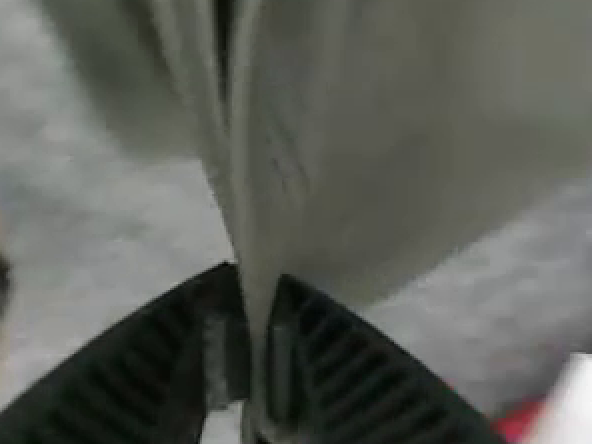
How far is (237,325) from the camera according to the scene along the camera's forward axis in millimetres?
124

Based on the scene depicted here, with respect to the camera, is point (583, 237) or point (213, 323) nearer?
point (213, 323)

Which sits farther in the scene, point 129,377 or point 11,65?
point 11,65

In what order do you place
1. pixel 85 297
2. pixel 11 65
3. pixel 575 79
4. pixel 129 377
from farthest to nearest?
pixel 85 297, pixel 11 65, pixel 575 79, pixel 129 377

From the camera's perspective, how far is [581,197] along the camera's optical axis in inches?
8.08

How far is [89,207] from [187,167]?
0.027 m

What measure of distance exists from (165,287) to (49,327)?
0.034 m

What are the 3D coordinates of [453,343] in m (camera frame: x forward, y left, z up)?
(0.232, -0.040, -0.031)

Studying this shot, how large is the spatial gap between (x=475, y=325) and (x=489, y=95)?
6.9cm

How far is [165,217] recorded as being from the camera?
0.717ft

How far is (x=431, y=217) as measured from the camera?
0.195 metres

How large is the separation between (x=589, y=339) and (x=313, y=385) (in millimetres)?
136

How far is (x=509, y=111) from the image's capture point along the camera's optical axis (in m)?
0.183

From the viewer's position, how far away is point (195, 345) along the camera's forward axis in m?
0.117

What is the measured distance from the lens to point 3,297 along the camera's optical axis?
0.234 metres

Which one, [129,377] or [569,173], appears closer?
[129,377]

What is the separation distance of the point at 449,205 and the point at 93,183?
0.276ft

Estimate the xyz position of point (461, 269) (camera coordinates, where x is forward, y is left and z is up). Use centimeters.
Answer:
(22.0, -4.0, -1.1)

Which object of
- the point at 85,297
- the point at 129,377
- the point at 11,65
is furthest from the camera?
the point at 85,297

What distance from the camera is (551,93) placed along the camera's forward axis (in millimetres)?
181

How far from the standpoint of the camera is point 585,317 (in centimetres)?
22.2

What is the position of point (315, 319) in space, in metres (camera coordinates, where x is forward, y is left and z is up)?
(0.125, -0.003, -0.013)
